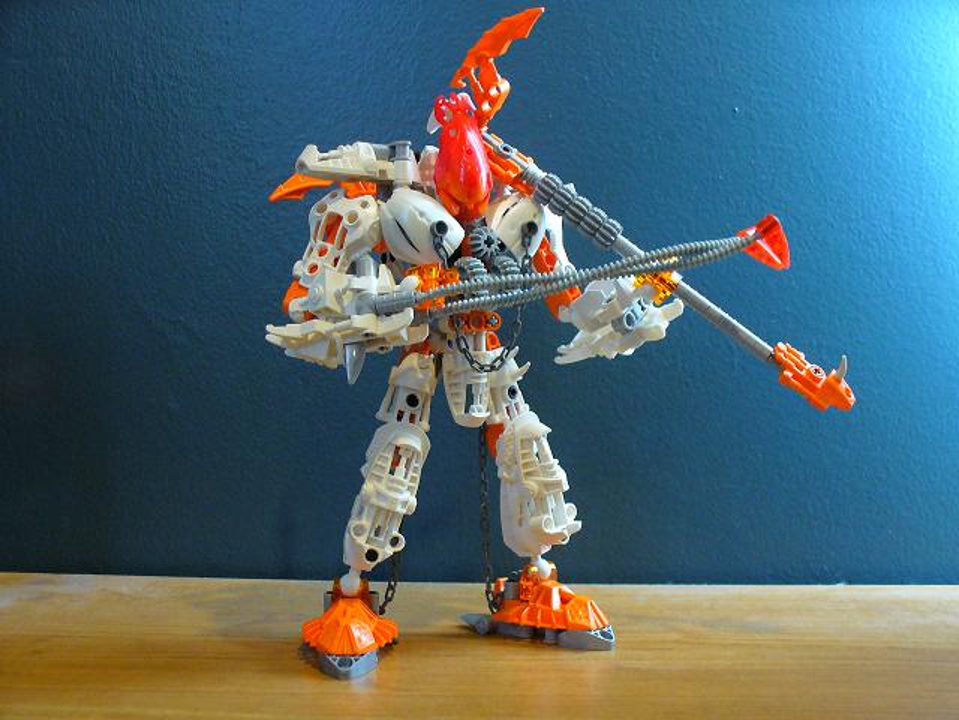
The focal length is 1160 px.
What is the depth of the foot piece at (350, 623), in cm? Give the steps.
Opposite edges: (376, 593), (318, 666)
Actual size ~ 4.0 cm
Size in pixels = sqrt((376 - 318)**2 + (666 - 593)**2) = 93 px
Depth = focal length * actual size / size in pixels = 1160 * 4.0 / 93 = 49.9 cm
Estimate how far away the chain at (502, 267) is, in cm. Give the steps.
Opposite edges: (498, 239), (475, 371)
Actual size ~ 5.7 cm
Size in pixels = sqrt((498 - 475)**2 + (371 - 239)**2) = 134 px
Depth = focal length * actual size / size in pixels = 1160 * 5.7 / 134 = 49.3 cm
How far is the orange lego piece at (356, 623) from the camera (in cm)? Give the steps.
Opposite edges: (301, 628), (398, 628)
Actual size ~ 4.1 cm
Size in pixels = 398 - 301 = 97 px
Depth = focal length * actual size / size in pixels = 1160 * 4.1 / 97 = 49.0 cm
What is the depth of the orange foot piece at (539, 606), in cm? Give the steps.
Opposite edges: (462, 616), (615, 640)
Actual size ~ 7.0 cm
Size in pixels = sqrt((615 - 462)**2 + (640 - 616)**2) = 155 px
Depth = focal length * actual size / size in pixels = 1160 * 7.0 / 155 = 52.4 cm
